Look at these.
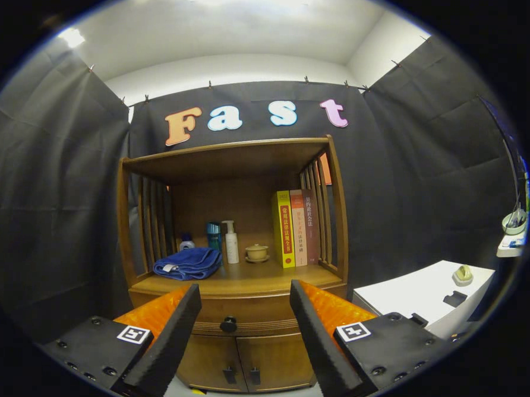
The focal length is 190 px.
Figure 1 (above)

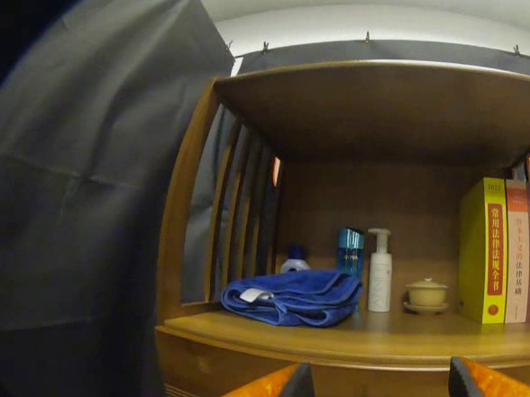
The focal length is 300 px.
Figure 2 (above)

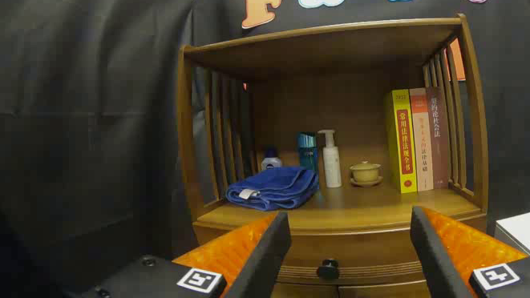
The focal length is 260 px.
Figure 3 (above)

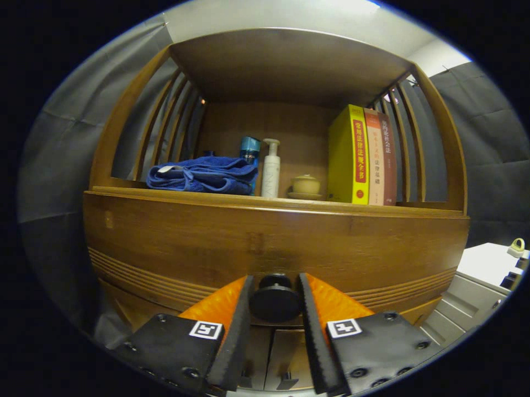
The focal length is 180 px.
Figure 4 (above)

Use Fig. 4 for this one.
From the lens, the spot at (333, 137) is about 0.5 m away.
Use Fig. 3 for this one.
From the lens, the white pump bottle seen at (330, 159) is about 0.7 m away.
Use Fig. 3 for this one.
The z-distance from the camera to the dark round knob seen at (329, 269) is 0.4 m.
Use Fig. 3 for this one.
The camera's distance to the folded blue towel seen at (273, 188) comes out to 0.6 m.
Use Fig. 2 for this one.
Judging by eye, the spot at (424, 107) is 0.4 m from the camera.
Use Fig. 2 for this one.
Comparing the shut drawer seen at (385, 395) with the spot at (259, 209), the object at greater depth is the spot at (259, 209).
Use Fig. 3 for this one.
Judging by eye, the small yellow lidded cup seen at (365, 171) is 0.7 m from the camera.
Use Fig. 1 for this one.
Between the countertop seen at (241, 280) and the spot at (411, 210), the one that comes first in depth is the countertop seen at (241, 280).
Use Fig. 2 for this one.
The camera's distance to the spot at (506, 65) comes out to 1.1 m.
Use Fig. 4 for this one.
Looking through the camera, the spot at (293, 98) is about 0.5 m away.
